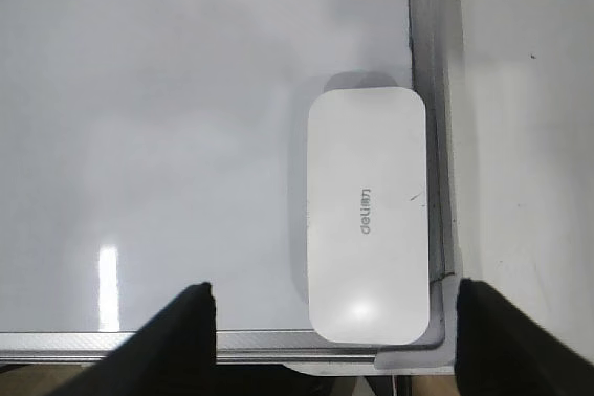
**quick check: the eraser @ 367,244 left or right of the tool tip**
right

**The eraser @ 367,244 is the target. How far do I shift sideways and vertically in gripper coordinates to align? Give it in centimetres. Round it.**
right 2 and down 5

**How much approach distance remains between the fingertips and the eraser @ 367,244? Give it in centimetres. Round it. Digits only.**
13

